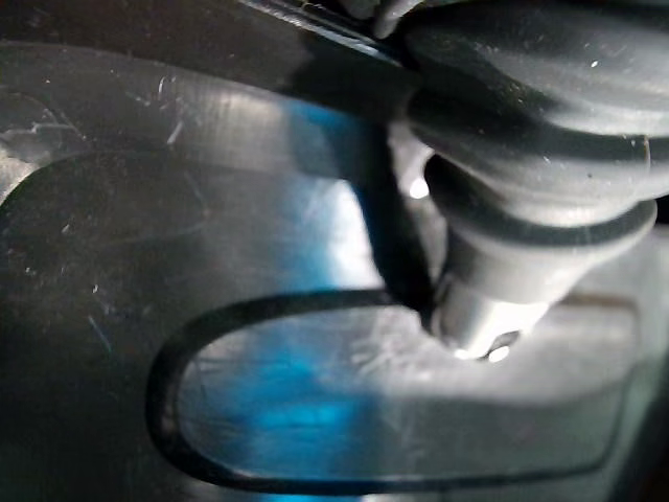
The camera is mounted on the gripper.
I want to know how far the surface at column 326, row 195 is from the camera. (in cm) 9.6
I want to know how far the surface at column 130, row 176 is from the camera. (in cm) 8.0
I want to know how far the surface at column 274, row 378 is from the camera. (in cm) 10.5
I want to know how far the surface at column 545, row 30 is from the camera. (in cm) 4.5
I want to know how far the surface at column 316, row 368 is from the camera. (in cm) 10.9
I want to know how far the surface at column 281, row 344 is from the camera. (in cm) 10.3
